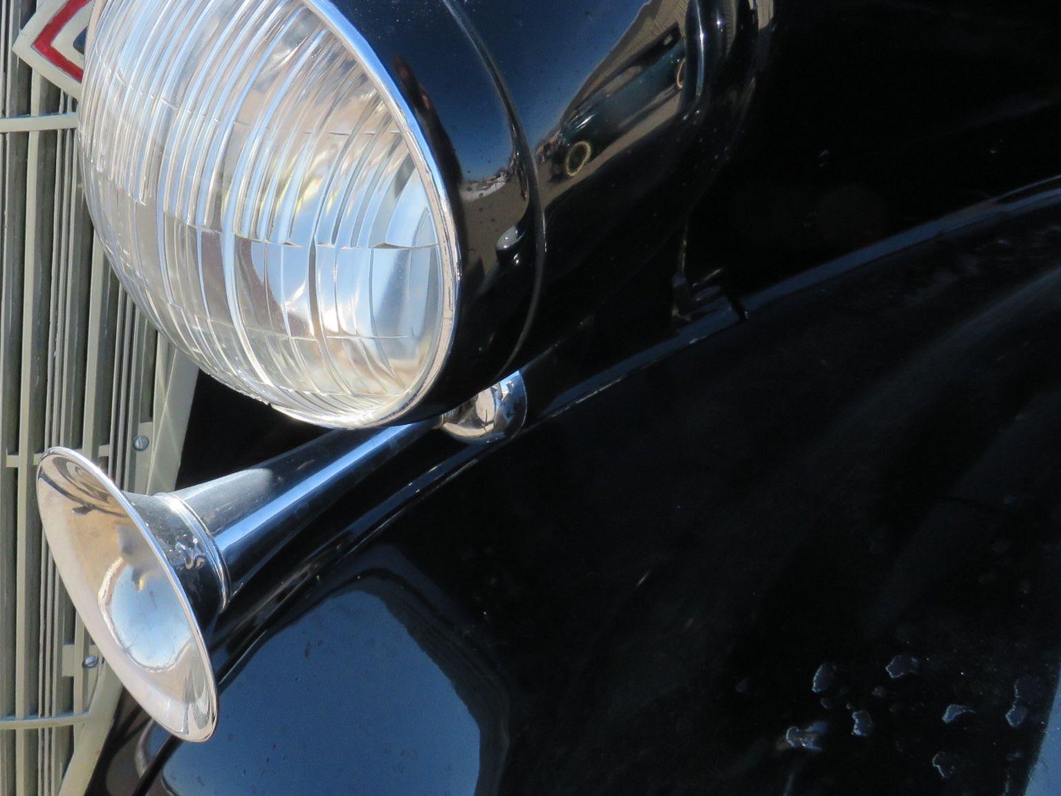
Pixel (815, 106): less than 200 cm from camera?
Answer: yes
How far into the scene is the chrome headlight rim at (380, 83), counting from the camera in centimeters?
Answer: roughly 87.6 cm
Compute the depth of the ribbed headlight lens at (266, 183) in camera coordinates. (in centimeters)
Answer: roughly 93.0 cm
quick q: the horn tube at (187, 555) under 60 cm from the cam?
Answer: no
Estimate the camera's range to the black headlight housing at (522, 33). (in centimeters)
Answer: roughly 88.9 cm
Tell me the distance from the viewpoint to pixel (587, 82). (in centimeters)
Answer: roughly 90.2 cm
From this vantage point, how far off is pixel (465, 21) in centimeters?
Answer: roughly 88.2 cm
